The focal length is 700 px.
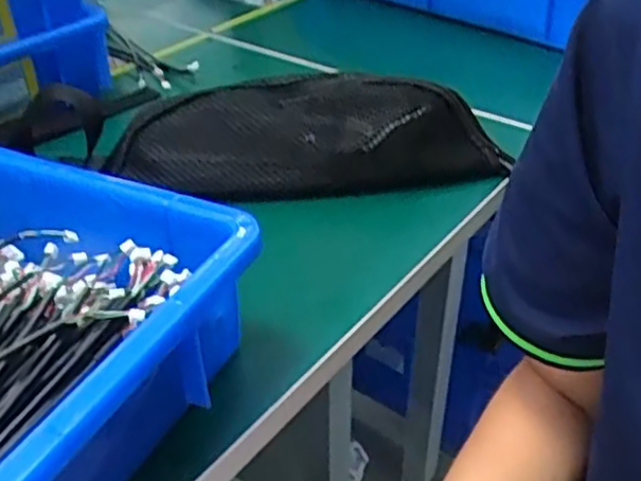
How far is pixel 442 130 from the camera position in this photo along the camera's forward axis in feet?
1.628

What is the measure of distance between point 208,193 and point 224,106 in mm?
63

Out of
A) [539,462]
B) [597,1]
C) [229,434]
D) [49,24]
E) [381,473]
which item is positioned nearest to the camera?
[597,1]

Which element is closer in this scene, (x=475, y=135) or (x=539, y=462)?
(x=539, y=462)

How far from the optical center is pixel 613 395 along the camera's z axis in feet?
0.996

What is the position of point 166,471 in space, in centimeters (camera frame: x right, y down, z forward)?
(-6.8, 10.3, 31.2)

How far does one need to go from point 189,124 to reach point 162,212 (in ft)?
0.488

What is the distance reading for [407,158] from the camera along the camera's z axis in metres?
0.491

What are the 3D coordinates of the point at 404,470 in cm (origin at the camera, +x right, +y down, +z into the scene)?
(12.6, 34.8, 104.7)

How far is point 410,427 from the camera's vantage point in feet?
3.260

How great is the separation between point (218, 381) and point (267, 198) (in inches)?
6.61

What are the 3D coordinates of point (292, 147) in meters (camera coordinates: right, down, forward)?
(-0.019, -0.065, 0.487)

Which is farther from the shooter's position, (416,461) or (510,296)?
(416,461)

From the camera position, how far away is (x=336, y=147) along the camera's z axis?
1.600 feet

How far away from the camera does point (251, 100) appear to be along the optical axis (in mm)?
500

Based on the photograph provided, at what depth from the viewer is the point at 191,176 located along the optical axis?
0.487m

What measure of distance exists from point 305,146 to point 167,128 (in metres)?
0.096

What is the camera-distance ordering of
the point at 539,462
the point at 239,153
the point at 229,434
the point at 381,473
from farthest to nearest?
the point at 381,473
the point at 239,153
the point at 539,462
the point at 229,434

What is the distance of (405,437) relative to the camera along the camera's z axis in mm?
1003

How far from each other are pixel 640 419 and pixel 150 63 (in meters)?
0.578

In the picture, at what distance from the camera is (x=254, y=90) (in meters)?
0.508

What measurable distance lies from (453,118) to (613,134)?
227 millimetres

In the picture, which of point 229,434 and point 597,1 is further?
point 229,434
